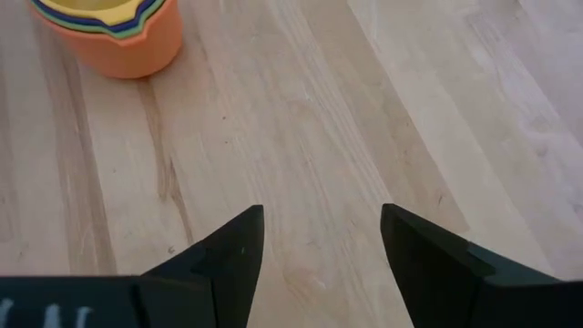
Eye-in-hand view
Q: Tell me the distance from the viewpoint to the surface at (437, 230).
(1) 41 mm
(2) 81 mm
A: (2)
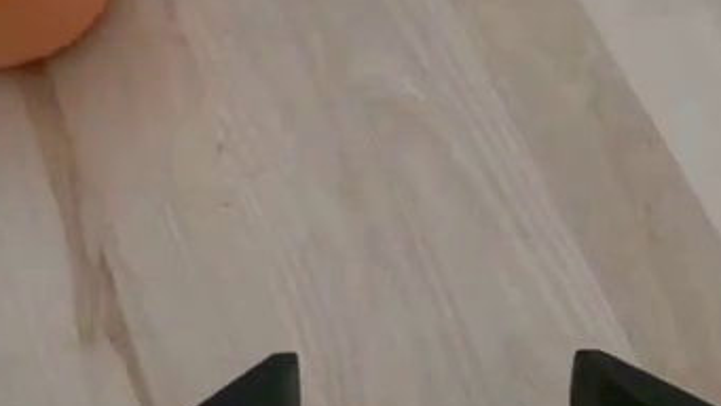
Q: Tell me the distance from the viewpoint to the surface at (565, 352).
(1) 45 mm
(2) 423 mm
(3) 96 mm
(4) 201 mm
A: (4)
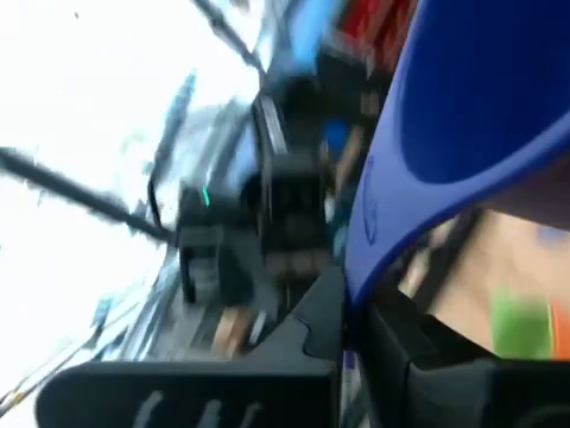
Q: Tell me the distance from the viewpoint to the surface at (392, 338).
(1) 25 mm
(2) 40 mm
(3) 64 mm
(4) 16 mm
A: (3)
